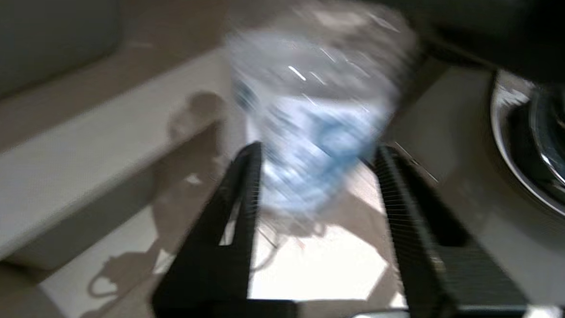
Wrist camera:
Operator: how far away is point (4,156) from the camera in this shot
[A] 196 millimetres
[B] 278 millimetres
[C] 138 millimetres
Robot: B
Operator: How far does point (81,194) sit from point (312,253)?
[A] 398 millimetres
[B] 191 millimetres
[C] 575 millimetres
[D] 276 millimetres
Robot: C
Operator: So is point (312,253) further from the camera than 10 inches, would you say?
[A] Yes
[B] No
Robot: A
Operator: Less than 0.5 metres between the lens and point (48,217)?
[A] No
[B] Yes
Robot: B
